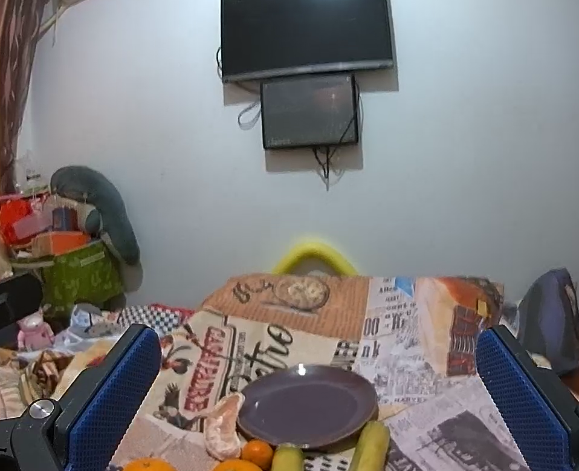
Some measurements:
line length the smaller screen near column 309, row 113 to the spot at column 520, row 136:
0.9 m
line length the spot at column 485, row 167 to the dark television near column 306, row 28:
1.0 m
line length the green bag near column 81, row 276 to the grey cushion near column 112, row 212:
0.3 m
line length the spot at column 346, row 343 to the spot at column 37, row 252:
1.5 m
